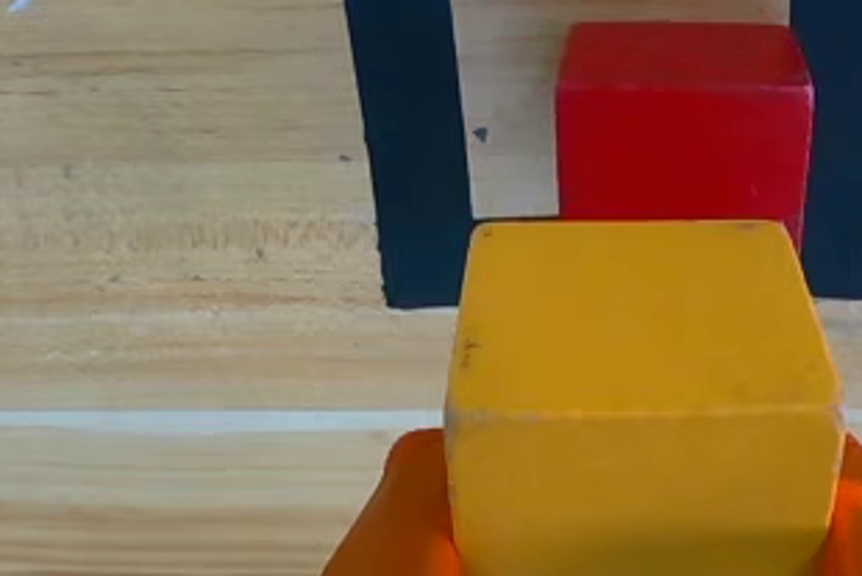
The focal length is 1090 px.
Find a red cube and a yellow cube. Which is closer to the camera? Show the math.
Red cube: pixel (682, 118), depth: about 16.8 cm
Yellow cube: pixel (646, 388), depth: about 11.1 cm
Depths: 11.1 < 16.8
Closer: yellow cube
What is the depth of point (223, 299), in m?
0.237
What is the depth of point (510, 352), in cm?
11.5
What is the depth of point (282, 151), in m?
0.218
